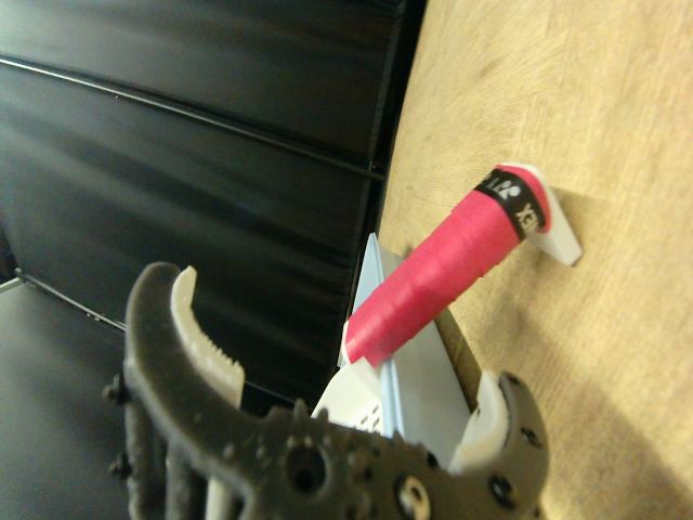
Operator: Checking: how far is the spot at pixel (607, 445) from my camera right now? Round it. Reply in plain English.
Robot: The distance between the lens and the spot at pixel (607, 445) is 7 centimeters.
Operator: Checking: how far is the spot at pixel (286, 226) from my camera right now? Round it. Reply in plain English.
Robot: The distance between the lens and the spot at pixel (286, 226) is 67 centimeters.
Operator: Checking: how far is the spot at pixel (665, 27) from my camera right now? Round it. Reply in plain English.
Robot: The distance between the lens and the spot at pixel (665, 27) is 8 centimeters.
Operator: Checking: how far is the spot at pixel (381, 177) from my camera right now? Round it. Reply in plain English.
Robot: The distance between the lens and the spot at pixel (381, 177) is 62 centimeters.
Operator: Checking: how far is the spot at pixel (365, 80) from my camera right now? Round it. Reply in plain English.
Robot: The distance between the lens and the spot at pixel (365, 80) is 59 centimeters.
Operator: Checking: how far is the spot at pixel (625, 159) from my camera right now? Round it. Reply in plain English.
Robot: The distance between the lens and the spot at pixel (625, 159) is 8 centimeters.
